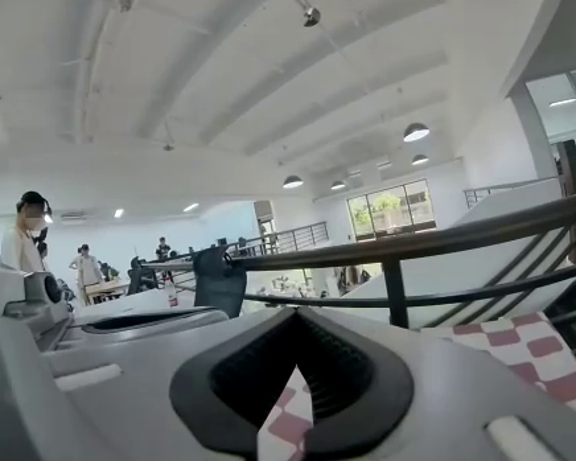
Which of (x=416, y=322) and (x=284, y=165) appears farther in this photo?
(x=284, y=165)

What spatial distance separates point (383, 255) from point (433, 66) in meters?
4.118

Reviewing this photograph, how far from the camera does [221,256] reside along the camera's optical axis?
101.0cm

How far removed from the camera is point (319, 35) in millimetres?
1997

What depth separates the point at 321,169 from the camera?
5257mm

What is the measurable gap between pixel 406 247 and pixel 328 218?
15.830 ft

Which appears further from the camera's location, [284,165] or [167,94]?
[284,165]

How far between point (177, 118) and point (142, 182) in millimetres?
1614

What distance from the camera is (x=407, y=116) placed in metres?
3.680

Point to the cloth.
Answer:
(537,345)

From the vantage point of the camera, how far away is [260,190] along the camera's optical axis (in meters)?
4.888

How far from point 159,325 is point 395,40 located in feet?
12.726

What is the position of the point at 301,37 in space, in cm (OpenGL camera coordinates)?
(16.4, 266.2, -202.1)

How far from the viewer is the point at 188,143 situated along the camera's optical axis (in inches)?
151.13

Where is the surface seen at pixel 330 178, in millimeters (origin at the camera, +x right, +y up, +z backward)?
(1183, 1409, -5272)

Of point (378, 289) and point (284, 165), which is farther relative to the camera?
point (284, 165)

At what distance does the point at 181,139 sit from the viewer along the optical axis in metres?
3.652

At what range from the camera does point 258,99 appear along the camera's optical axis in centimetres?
308.9
